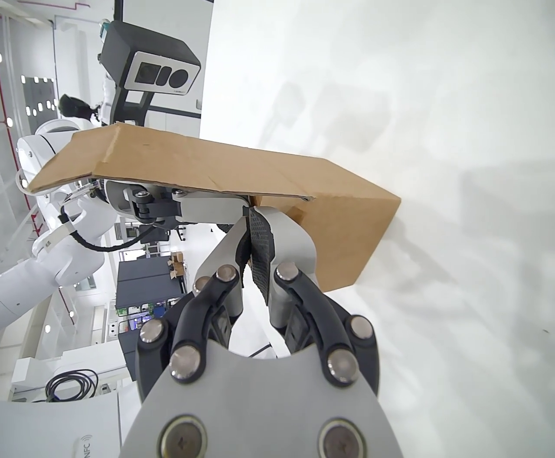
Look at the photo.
### Point column 135, row 189 and point column 321, row 119: which of them is farther from the lens?
A: point column 321, row 119 B: point column 135, row 189
A

### Which of these two is further from the camera: point column 160, row 222, point column 145, row 99?
A: point column 145, row 99 B: point column 160, row 222
A

### Depth to point column 462, row 294, please.
A: 0.219 m B: 0.451 m C: 0.106 m
C

### Point column 45, row 117 — depth?
A: 10.409 m B: 5.389 m C: 20.105 m
B

### Range to point column 146, row 125?
A: 0.702 m B: 1.474 m C: 3.096 m
A

